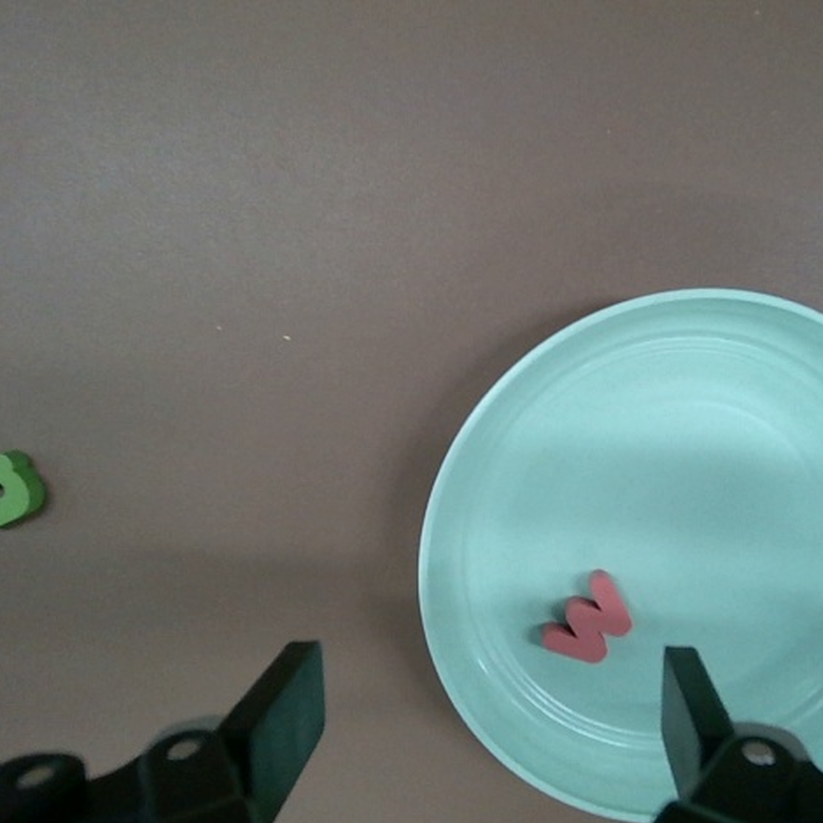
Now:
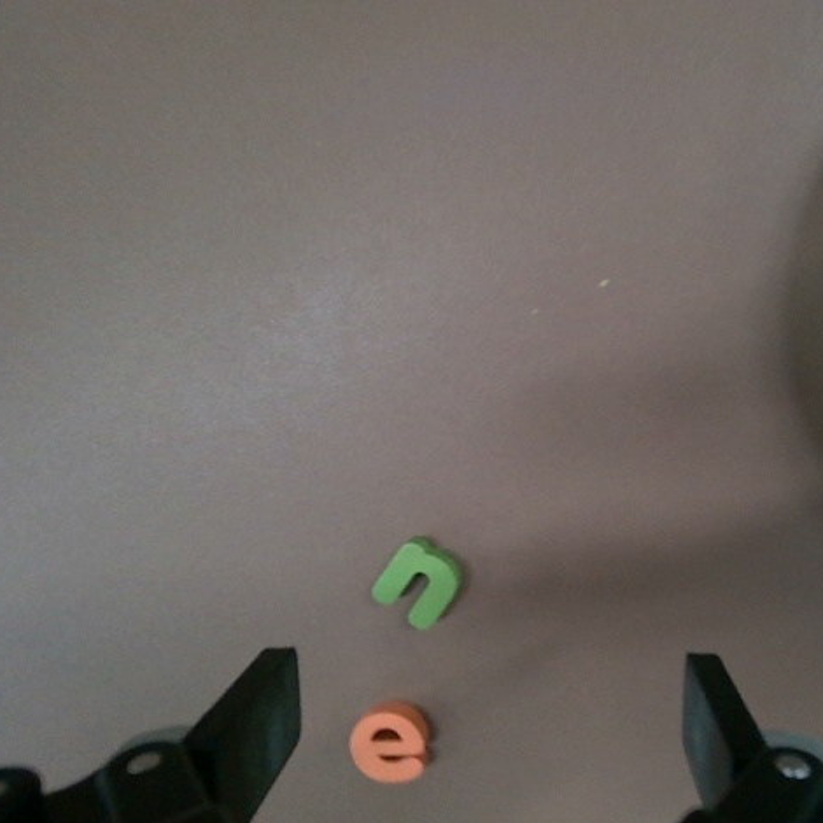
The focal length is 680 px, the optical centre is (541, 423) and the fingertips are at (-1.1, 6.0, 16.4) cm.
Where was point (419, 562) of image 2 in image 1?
[2, 475]
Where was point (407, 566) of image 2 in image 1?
out of view
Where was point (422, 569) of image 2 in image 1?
[2, 481]
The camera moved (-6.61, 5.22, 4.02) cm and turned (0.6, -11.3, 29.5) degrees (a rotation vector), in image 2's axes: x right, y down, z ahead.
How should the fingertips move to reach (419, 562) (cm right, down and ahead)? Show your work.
Match in image 1: (2, 475)
Lens distortion: small
With the camera's turn undone = (2, 475) rotated by (-0.6, 11.3, -29.5) degrees = (270, 675)
Parallax in x = 270 - 419 = -149 px
Pixels from centre = 270 - 541 = -271 px
Depth = (focal length * move right - pixels from centre * move ahead) / parallax = (680 * (-6.61) - (-271) * 4.02) / (-149) = (-4494.8 - (-1089.42)) / (-149) = -3405.38 / (-149) = 22.9 cm
Right of the camera = (x - centre x) * depth / focal length = (419 - 541) * 22.9 / 680 = -4.1 cm
Down from the camera = (y - centre y) * depth / focal length = (562 - 423) * 22.9 / 680 = 4.7 cm
Offset = (right, down, depth) - fingertips = (-4.1, 4.7, 22.9) - (-1.1, 6.0, 16.4) = (-3.0, -1.3, 6.5) cm
Would the fingertips close on that exact spot? no
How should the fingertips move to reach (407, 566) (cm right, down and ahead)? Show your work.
Match in image 1: out of view, so can't triangulate
Estimated depth ~ 22.1 cm
Right of the camera = (x - centre x) * depth / focal length = (407 - 541) * 22.1 / 680 = -4.4 cm
Down from the camera = (y - centre y) * depth / focal length = (566 - 423) * 22.1 / 680 = 4.6 cm
Offset = (right, down, depth) - fingertips = (-4.4, 4.6, 22.1) - (-1.1, 6.0, 16.4) = (-3.3, -1.4, 5.7) cm
Would the fingertips close on that exact spot? no
